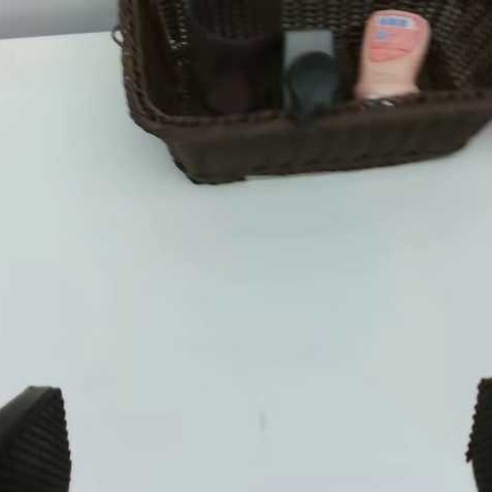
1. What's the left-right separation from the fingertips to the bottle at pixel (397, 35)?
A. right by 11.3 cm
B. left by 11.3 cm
A.
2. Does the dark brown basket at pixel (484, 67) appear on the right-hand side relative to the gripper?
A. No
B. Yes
B.
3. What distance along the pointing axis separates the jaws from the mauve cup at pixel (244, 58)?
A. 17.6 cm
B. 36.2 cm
B.
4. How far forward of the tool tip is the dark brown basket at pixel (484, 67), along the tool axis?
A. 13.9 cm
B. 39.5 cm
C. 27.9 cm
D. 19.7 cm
B.
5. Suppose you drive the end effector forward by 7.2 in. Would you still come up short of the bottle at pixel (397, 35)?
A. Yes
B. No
A.
